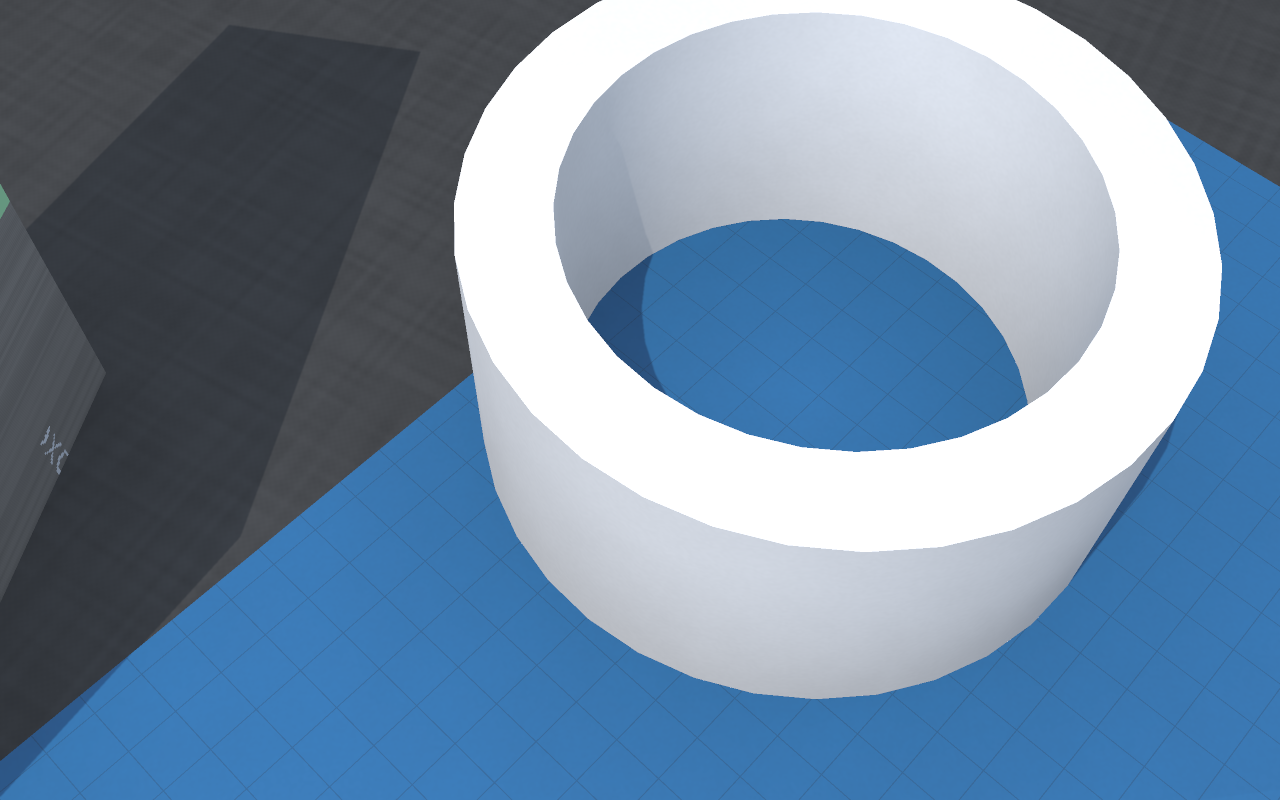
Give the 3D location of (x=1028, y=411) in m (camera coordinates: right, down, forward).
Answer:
(0.048, 0.001, 0.173)

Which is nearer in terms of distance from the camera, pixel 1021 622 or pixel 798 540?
pixel 798 540

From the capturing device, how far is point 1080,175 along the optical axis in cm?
19.9

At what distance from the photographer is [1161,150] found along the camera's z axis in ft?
0.643

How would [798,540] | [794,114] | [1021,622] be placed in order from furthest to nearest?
[794,114]
[1021,622]
[798,540]

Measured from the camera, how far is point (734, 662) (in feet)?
0.641

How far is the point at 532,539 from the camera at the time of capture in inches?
8.16

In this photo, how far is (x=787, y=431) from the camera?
8.93 inches

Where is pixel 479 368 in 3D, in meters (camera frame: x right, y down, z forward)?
(-0.022, -0.004, 0.189)

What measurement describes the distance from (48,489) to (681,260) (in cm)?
11.0

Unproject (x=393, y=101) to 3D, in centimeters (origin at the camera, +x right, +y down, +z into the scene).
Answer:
(-4.7, -5.6, 26.5)

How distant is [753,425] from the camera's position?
8.95 inches

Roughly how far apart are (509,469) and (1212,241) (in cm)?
10.0

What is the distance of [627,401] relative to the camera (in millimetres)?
173

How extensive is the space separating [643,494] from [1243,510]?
0.109 m

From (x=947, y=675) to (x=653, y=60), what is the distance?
0.328 feet

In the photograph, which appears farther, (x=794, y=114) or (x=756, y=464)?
(x=794, y=114)

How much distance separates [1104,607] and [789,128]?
0.297 ft

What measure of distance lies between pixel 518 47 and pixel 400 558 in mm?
111

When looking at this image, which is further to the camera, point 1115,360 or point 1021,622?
point 1021,622

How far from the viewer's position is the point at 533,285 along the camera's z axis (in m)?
0.182

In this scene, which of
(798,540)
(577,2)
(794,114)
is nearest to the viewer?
(798,540)

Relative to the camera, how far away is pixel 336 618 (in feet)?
0.684
